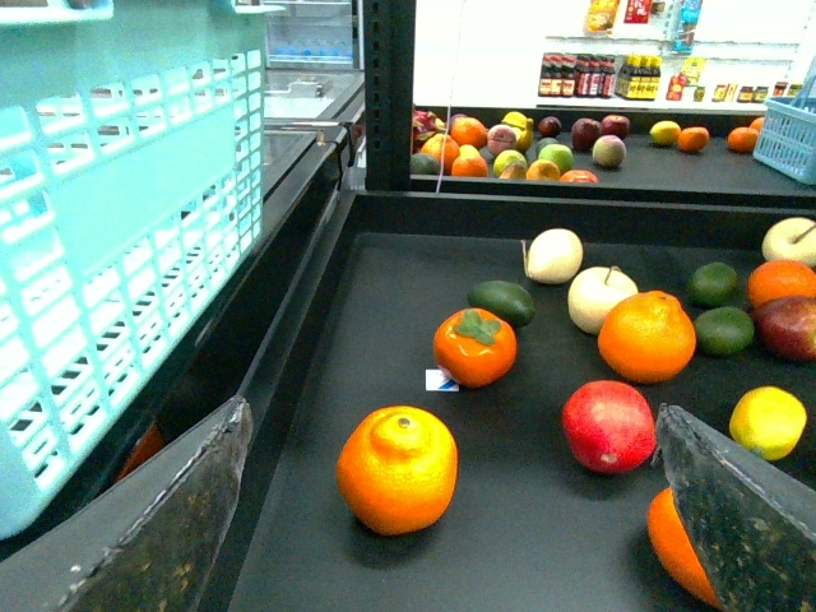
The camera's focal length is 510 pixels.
1. Width of the red fruit please.
0.081 meters
2. What's the distance from my viewpoint to the red fruit?
0.454 meters
